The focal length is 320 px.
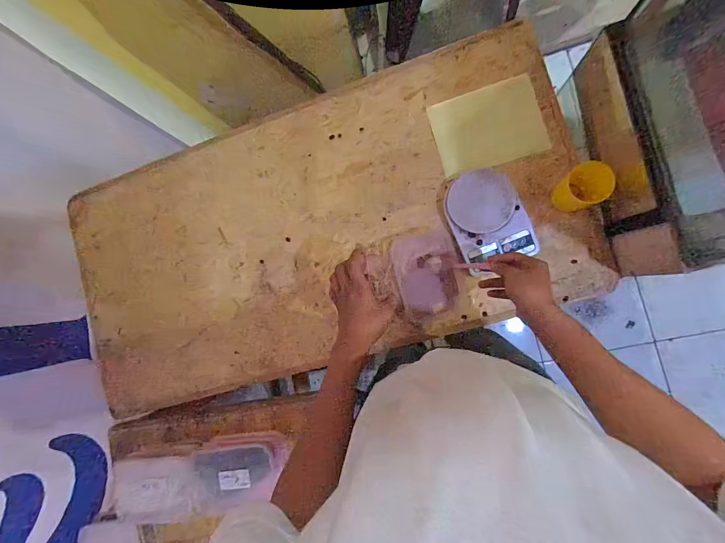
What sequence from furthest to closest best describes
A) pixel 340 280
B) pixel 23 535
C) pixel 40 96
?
pixel 40 96 → pixel 23 535 → pixel 340 280

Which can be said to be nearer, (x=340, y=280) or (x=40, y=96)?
(x=340, y=280)

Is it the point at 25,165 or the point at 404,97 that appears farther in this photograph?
the point at 25,165

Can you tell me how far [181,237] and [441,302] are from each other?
2.072 ft

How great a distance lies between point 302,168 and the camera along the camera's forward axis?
73.8 centimetres

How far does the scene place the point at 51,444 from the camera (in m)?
0.69

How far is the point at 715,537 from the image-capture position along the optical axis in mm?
163

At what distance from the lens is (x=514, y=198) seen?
625 mm

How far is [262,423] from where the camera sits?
711 mm

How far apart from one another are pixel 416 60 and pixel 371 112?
147 millimetres

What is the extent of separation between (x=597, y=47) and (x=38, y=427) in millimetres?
1314

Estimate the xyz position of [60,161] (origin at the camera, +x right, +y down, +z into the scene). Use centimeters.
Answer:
(-116.6, -42.5, 125.3)

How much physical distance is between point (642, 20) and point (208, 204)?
2.797 feet

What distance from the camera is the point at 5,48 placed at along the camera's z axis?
1.00 meters

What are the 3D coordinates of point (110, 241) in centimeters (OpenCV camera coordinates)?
(-64.9, -7.7, 83.5)

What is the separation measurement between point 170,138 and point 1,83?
1.563 feet

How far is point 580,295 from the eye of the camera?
0.63m

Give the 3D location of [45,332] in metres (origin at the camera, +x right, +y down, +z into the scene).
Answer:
(-0.700, 0.135, 0.716)

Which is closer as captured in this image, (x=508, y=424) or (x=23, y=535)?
(x=508, y=424)

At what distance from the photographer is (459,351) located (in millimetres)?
385

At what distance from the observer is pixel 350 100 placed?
74.2cm

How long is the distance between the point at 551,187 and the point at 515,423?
0.52m

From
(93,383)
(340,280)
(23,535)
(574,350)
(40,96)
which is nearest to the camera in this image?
(574,350)
